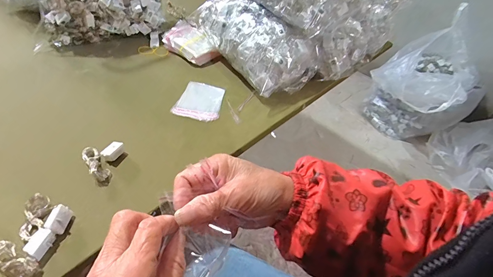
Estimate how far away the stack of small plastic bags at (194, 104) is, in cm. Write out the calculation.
Opposite edges: (172, 106), (218, 118)
True size ≈ 8.4 cm
Size in the image = √((218 - 172)² + (118 - 106)²) = 48 px
Focal length ≈ 290 px
Distance = focal length · true size / size in the image = 290 · 8.4 / 48 = 50.8 cm
